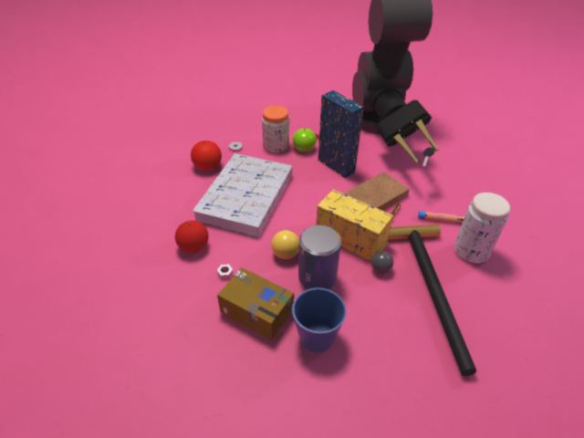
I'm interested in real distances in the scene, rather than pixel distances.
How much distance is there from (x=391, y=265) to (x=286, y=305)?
22.4 cm

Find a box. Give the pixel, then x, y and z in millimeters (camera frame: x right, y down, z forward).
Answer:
[339, 132], at (109, -196, 1022)

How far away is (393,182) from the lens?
1043 millimetres

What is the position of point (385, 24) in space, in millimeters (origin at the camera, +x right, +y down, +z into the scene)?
(206, -429, 991)

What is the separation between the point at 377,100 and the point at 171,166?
0.542m

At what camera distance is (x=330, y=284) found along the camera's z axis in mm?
833

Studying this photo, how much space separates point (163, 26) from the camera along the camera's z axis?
1760 mm

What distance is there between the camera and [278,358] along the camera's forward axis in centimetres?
74.5

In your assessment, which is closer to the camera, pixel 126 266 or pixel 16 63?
pixel 126 266

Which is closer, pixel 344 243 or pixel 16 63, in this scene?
pixel 344 243

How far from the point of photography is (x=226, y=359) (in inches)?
29.25

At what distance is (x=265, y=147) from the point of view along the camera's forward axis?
115.1 centimetres

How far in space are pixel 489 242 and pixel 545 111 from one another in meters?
0.694

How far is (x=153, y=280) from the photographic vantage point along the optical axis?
85.9 centimetres

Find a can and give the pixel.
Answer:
[318,256]

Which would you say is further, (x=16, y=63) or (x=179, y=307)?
(x=16, y=63)

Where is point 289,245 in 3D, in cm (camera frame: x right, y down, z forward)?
(-0.4, 5.0, 86.2)

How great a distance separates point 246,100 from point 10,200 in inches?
26.63

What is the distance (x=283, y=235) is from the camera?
86.8 cm
